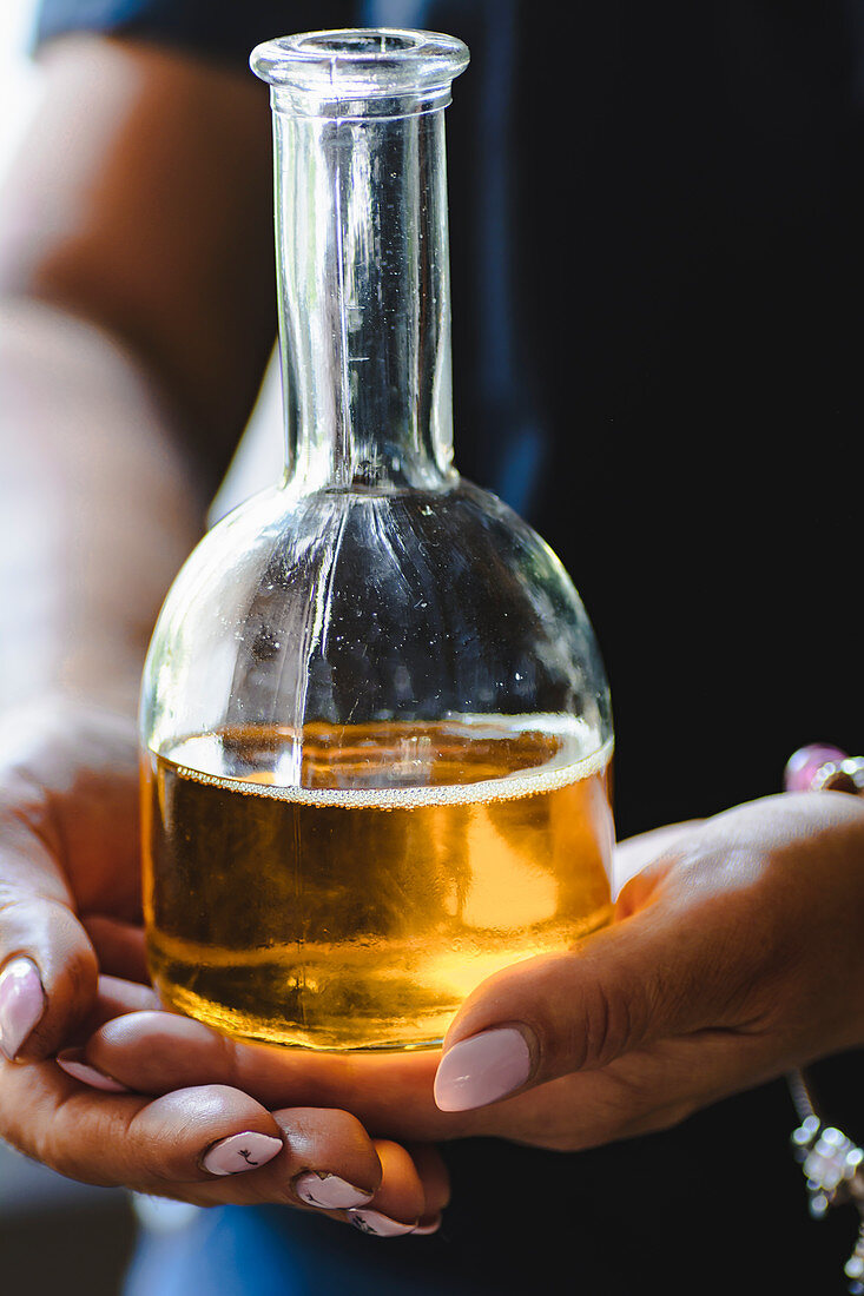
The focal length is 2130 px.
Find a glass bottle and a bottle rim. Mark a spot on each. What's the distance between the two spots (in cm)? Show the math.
Glass bottle: at (365, 635), depth ≈ 36.7 cm
Bottle rim: at (361, 61), depth ≈ 36.1 cm
Difference across the image ≈ 9.7 cm
Depth difference = 36.7 - 36.1 = 0.6 cm
Total distance = √(difference across the image² + depth difference²) = √(9.7² + 0.6²) = 9.7 cm
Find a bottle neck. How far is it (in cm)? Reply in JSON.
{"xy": [363, 298], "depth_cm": 38.0}
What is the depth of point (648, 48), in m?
0.508
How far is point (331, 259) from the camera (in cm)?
37.8
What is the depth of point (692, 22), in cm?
50.5
